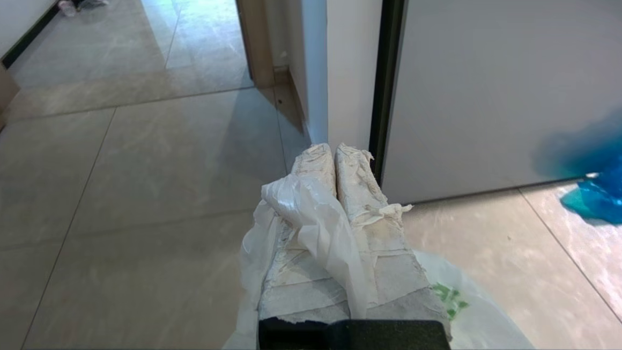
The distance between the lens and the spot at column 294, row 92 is 4.3 ft.
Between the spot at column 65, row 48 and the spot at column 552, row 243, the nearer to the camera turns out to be the spot at column 552, row 243.
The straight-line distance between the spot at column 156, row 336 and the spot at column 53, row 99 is 3.9 ft.
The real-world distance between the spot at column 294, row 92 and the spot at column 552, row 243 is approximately 3.0 ft.
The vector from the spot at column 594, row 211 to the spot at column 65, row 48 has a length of 7.5 ft.
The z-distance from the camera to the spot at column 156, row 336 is 2.4 ft.
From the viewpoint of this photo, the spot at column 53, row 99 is 4.6 ft away.
